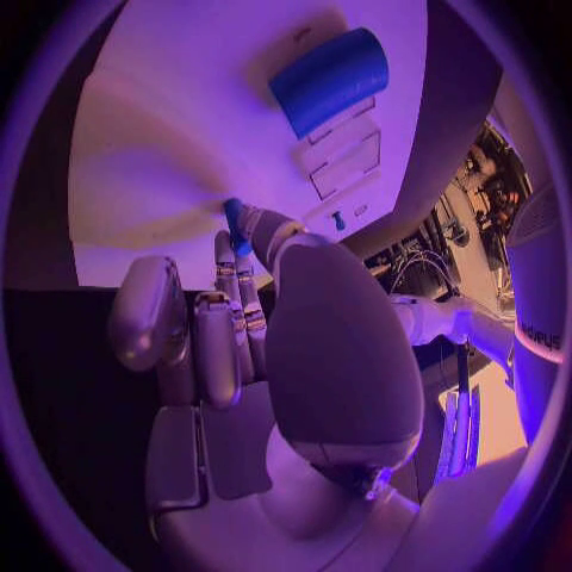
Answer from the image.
Tell me the distance between the spot at pixel (x=167, y=199) and the point seen at (x=180, y=132). In centimeters, please.
~4.8 cm

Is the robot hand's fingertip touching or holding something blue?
Yes, there is a small blue object at its fingertips.

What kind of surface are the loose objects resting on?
A smooth, pale tabletop

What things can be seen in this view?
A robotic hand, a curved blue piece, small blue pegs, a pale table, and a cluttered area with cables in the background.

